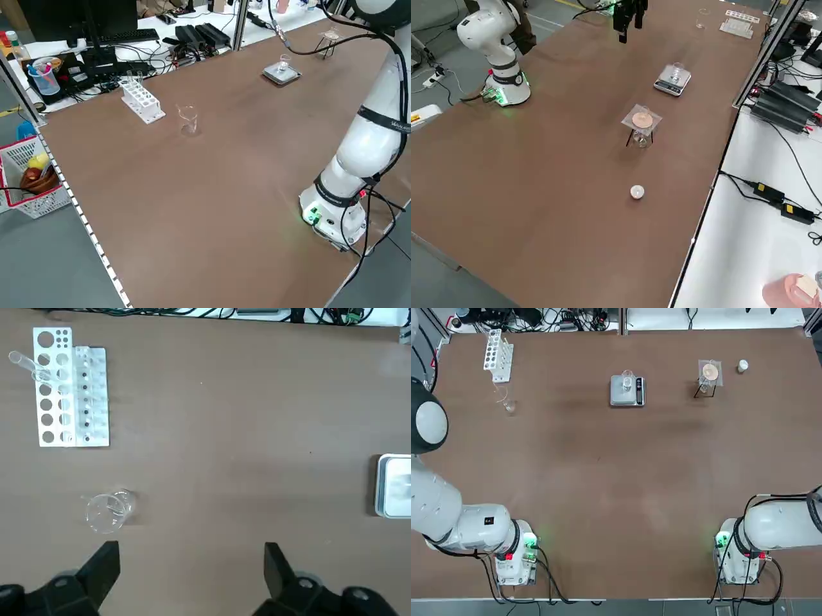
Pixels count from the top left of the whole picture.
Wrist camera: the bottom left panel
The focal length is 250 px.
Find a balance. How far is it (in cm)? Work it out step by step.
Position in the image: (392, 486)
Endpoints: (392, 453), (392, 518)
Size in the image = 518 - 453 = 65 px
Actual size ≈ 14.9 cm
Depth = focal length * actual size / size in the image = 250 * 14.9 / 65 = 57.3 cm
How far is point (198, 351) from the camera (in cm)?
57.0
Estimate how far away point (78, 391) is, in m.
0.527
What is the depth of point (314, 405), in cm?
58.5
